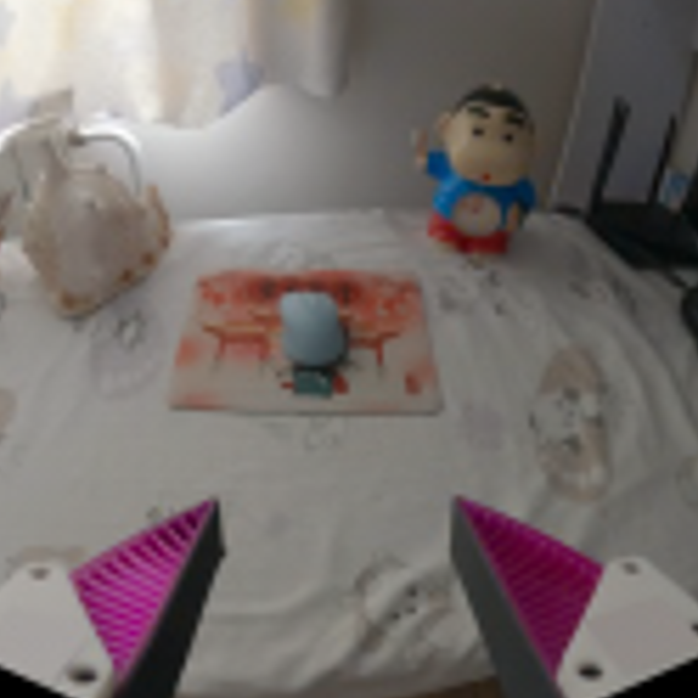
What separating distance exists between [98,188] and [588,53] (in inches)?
33.02

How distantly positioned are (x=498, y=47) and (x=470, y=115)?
0.337 meters

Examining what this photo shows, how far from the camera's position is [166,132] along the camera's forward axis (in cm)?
74.1

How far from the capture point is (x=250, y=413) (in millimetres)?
445

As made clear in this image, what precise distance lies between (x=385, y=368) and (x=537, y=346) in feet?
0.594

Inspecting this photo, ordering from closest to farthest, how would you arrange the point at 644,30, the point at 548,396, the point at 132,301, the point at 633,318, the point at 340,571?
the point at 340,571, the point at 548,396, the point at 132,301, the point at 633,318, the point at 644,30

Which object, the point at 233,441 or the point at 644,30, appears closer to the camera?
the point at 233,441

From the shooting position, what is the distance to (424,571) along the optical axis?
1.164ft

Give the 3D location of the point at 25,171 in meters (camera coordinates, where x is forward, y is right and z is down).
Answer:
(0.666, -0.553, -0.294)

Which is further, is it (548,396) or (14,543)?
(548,396)

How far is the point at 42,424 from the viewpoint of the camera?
0.407 m

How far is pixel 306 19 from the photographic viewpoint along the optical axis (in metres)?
0.602

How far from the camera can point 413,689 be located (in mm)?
306

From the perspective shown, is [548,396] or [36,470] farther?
[548,396]

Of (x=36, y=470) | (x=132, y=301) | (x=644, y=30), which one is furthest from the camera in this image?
(x=644, y=30)

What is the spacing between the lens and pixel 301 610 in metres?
0.327

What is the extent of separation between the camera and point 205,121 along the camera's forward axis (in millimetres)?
629

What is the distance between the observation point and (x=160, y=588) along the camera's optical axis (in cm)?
9.9

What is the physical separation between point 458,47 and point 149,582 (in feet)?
2.798

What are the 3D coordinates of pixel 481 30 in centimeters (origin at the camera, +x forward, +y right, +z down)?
(68.0, 22.7, -52.9)

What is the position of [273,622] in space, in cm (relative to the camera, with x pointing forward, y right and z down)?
(31.9, -5.4, 20.2)

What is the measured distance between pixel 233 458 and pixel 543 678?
372mm

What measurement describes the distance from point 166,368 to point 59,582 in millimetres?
402
